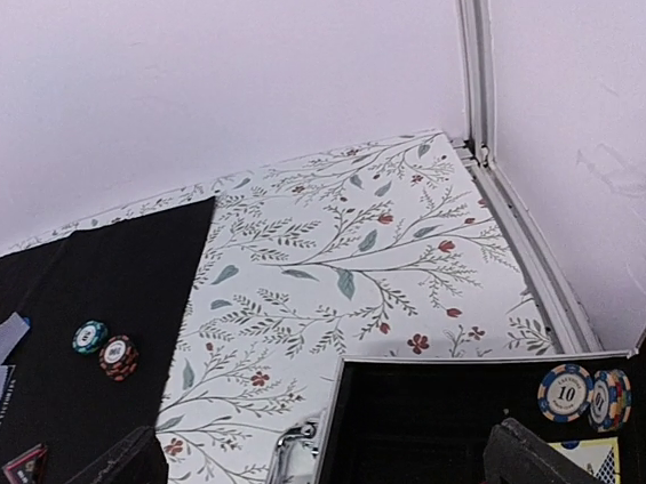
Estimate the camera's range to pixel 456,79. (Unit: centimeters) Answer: around 45.1cm
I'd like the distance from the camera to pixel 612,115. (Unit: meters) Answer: around 0.209m
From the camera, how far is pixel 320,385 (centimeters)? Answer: around 27.9cm
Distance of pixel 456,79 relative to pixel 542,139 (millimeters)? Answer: around 164mm
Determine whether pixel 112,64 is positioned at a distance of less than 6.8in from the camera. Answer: no
